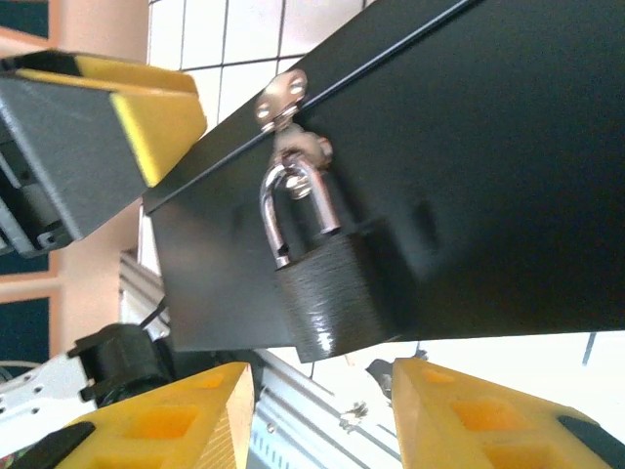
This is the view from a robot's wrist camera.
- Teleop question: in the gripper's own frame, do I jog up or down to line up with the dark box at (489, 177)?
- In the gripper frame, pointing straight at the dark box at (489, 177) requires the gripper to move up.
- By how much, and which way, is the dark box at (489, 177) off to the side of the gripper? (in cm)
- Should be 3.5 centimeters right.
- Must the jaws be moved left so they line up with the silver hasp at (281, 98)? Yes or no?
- yes
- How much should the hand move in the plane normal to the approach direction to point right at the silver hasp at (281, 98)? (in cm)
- Move the gripper 1.1 centimeters left and 5.8 centimeters up.
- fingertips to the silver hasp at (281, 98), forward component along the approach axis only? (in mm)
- 54 millimeters along the approach axis.
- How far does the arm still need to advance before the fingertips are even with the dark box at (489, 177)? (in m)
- 0.010 meters forward.
